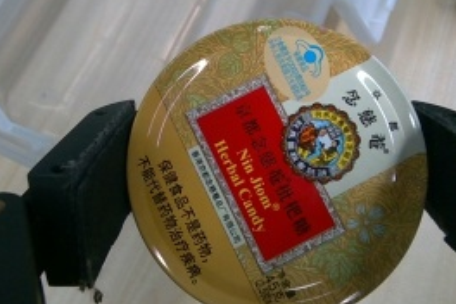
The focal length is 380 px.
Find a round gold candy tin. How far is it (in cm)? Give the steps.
Pixel: (277, 170)
Opposite edges: (128, 162), (425, 162)
Span in pixels = 425 - 128 = 297 px
Physical span ≈ 6.7 cm
Distance = focal length × physical span / span in pixels = 380 × 6.7 / 297 = 8.6 cm
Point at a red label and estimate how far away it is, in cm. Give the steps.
Pixel: (277, 199)
Opposite edges: (228, 104), (299, 242)
Span in pixels = √((299 - 228)² + (242 - 104)²) = 155 px
Physical span ≈ 3.4 cm
Distance = focal length × physical span / span in pixels = 380 × 3.4 / 155 = 8.3 cm
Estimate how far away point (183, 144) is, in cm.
8.3
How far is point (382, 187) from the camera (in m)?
0.082
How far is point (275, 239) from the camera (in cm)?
8.1
